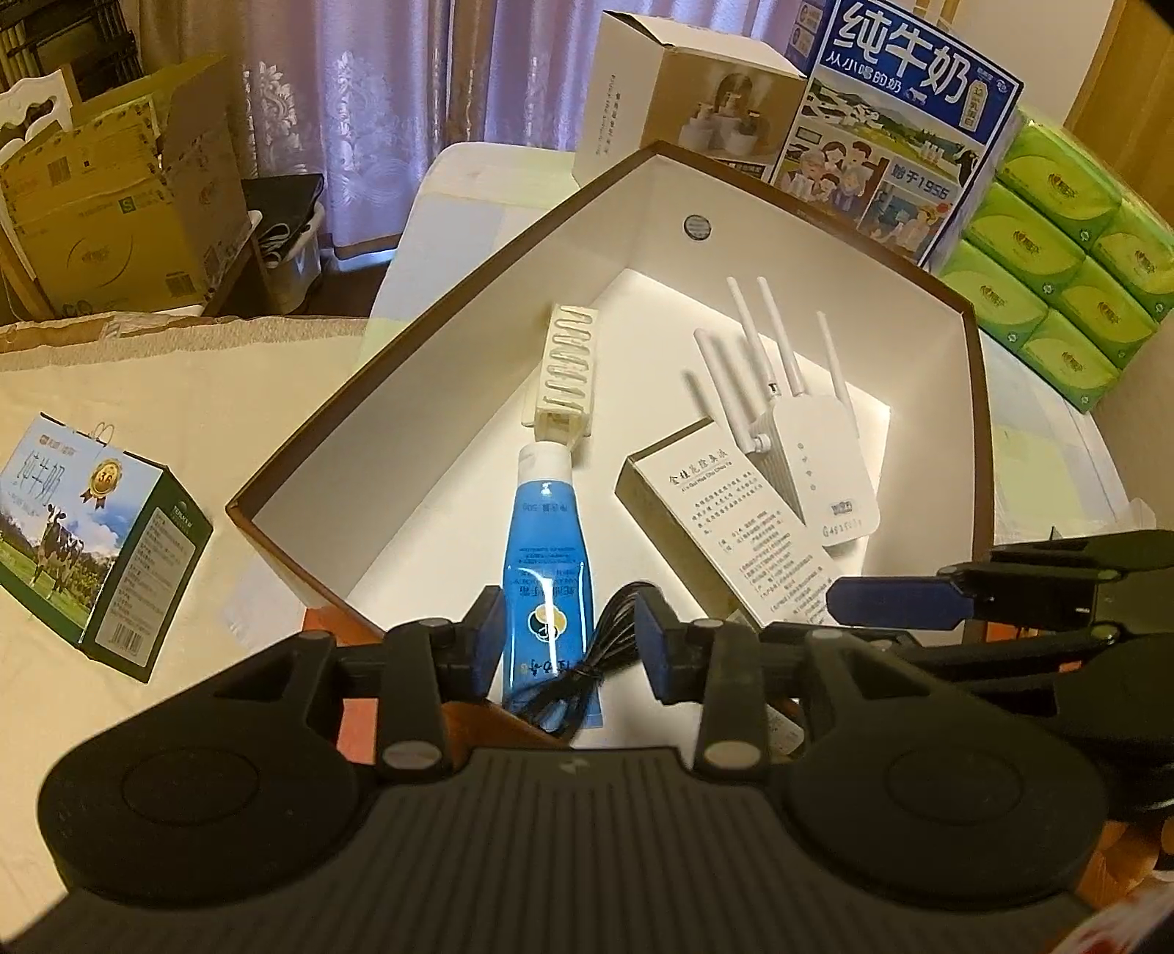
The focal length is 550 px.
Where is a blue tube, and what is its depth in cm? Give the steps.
Position in the image: (548, 577)
Endpoints: (503, 576), (589, 575)
Size in the image = √((589 - 503)² + (576 - 575)²) = 86 px
True size ≈ 4.0 cm
Depth = focal length × true size / size in the image = 550 × 4.0 / 86 = 25.6 cm
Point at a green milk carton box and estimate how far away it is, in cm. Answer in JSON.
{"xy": [116, 508], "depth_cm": 38.6}
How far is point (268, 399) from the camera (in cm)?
62.7
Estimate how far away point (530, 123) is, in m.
1.192
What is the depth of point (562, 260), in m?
0.284
